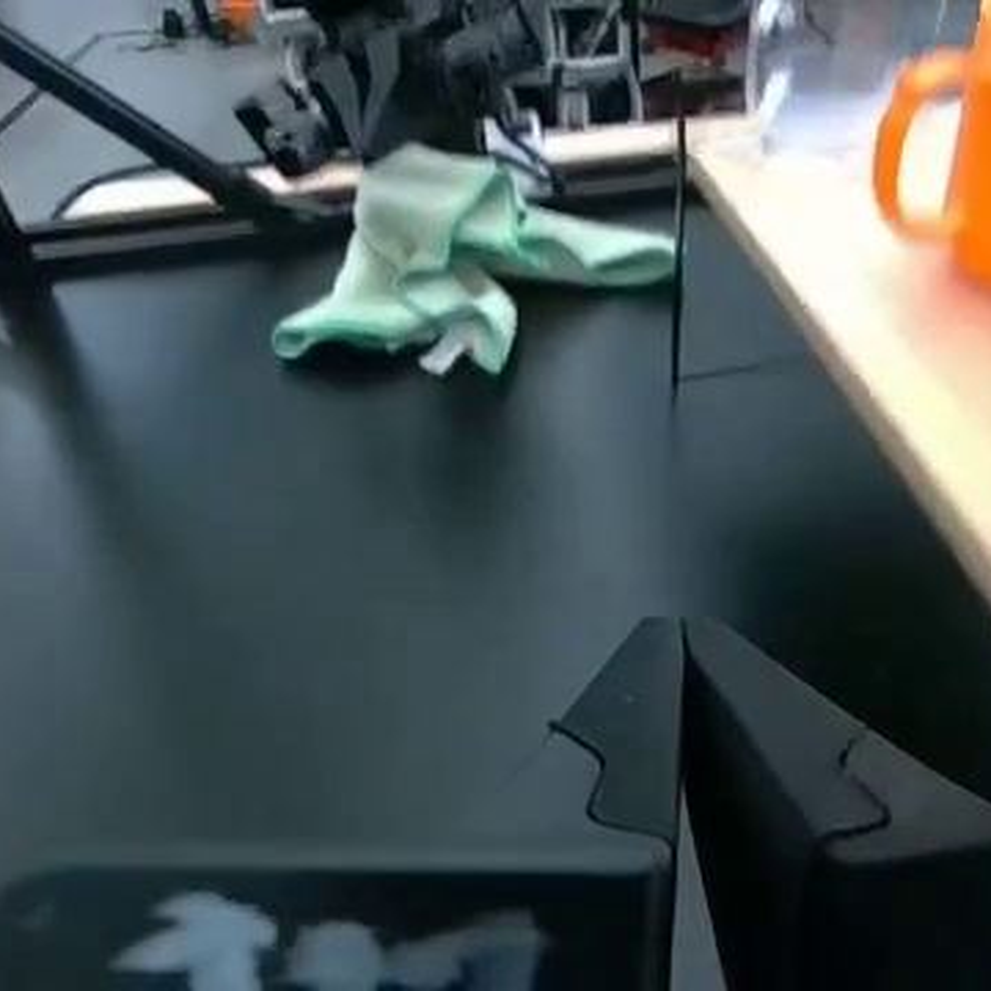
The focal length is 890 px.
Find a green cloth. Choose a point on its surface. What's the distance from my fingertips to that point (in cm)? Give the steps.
Where the fingertips would meet: pixel (672, 651), depth: about 10.9 cm
Green cloth: pixel (452, 232), depth: about 57.6 cm
Ahead = object depth - fingertip depth = 57.6 - 10.9 = 46.7 cm
Right of the fingertips: about -9.7 cm
Down from the fingertips: about -19.1 cm
Straight-line distance = sqrt(ahead^2 + right^2 + down^2) = sqrt(46.7^2 + (-9.7)^2 + (-19.1)^2) = 51.4 cm
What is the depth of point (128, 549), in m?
0.464
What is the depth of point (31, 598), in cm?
44.1
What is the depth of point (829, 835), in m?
0.057
